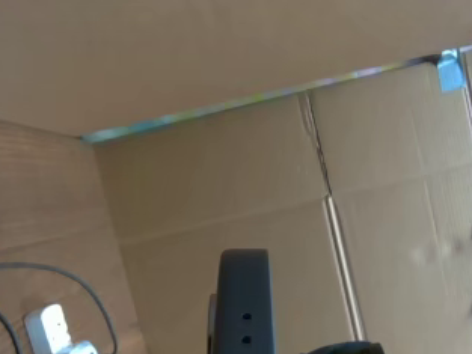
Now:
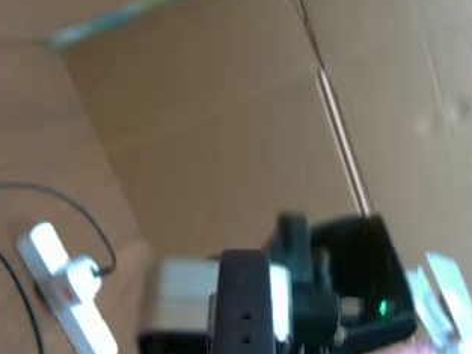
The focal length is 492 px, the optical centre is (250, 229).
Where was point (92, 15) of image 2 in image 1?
[131, 123]
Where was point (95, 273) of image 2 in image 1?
out of view
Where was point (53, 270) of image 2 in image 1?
[55, 351]
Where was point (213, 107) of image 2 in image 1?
[225, 216]
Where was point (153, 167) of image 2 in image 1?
[160, 263]
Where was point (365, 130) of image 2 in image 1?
[364, 254]
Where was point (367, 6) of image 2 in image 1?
[375, 146]
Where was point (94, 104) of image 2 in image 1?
[116, 198]
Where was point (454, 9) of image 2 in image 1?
[452, 159]
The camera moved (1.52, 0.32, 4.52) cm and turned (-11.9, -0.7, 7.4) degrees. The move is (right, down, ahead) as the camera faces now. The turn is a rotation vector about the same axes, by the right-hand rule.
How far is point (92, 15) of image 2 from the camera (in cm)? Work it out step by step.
Same point in image 1: (131, 123)
Lens distortion: small
With the camera's turn undone = (131, 123) rotated by (11.9, 0.7, -7.4) degrees = (109, 28)
Disparity in x = 109 - 92 = 17 px
Pixels from centre = 109 - 250 = -141 px
Depth = (focal length * move right - pixels from centre * move ahead) / disparity = (492 * 1.52 - (-141) * 4.52) / 17 = (747.84 - (-637.32)) / 17 = 1385.16 / 17 = 81.5 cm
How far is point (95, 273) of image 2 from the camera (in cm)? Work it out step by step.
Same point in image 1: out of view, so can't triangulate
Depth ≈ 62.0 cm
